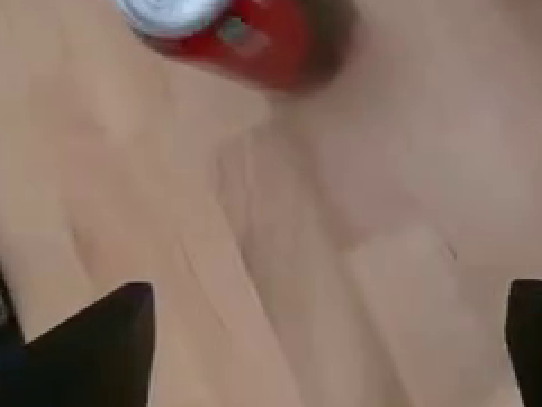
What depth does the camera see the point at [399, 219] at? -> 34.2 cm.
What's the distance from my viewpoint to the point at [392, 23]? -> 34.4 cm.
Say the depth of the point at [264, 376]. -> 36.7 cm.
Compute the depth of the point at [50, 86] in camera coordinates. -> 42.3 cm.
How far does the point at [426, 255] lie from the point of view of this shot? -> 33.6 cm.
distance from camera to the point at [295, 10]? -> 28.0 cm.
